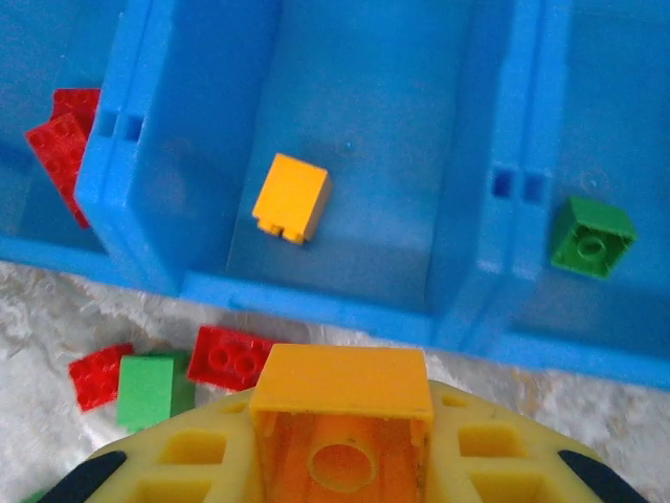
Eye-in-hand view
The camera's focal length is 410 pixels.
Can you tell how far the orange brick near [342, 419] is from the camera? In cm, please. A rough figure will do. Approx. 7 cm.
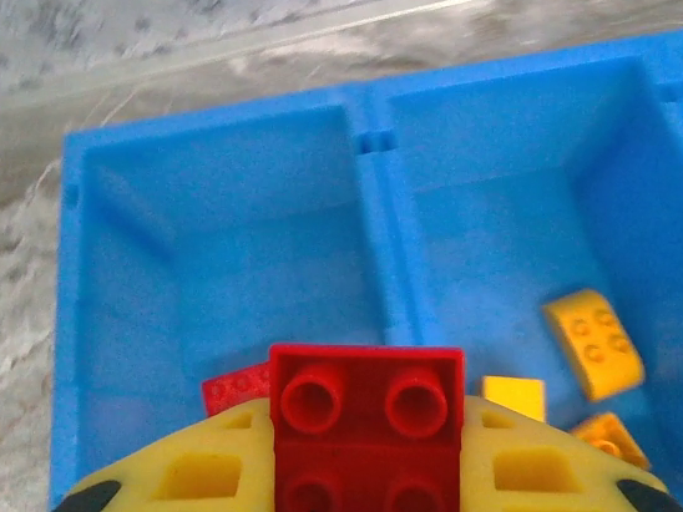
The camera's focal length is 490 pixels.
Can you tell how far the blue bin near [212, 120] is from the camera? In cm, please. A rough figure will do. Approx. 24 cm.
